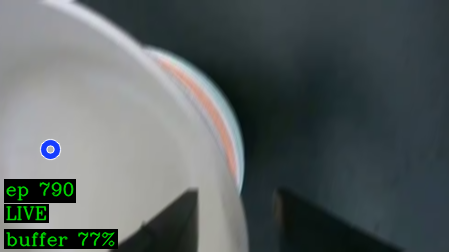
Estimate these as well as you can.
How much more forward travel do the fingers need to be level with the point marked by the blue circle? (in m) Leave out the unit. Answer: 0.052
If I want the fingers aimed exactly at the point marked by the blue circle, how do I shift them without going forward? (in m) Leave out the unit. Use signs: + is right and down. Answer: (-0.096, 0.000)
